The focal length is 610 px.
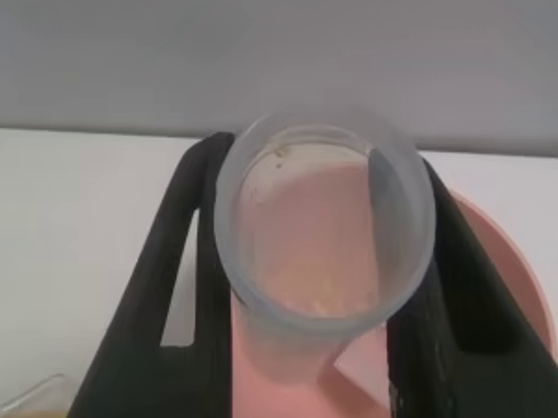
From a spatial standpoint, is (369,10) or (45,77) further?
(45,77)

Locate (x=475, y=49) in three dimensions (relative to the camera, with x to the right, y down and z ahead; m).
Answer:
(0.099, -0.081, 0.307)

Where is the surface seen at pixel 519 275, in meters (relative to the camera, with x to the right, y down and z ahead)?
(0.105, 0.029, 0.268)

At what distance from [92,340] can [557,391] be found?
27.1cm

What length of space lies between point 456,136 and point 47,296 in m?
0.256

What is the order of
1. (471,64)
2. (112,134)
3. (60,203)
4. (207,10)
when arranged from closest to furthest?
(207,10)
(471,64)
(60,203)
(112,134)

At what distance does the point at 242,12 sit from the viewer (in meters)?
0.282

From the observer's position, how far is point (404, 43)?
302 mm

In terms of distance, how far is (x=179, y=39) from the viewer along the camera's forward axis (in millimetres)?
297

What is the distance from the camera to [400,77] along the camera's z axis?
1.068 ft

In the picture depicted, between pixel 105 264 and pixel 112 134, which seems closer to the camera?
pixel 105 264

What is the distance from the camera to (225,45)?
301 mm

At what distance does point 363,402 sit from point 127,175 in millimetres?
182

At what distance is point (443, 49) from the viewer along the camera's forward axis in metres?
0.307

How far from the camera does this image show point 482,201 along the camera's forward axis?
0.370 meters

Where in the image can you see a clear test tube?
(324,235)

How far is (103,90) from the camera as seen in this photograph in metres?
0.332

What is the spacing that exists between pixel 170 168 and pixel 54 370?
0.426 ft
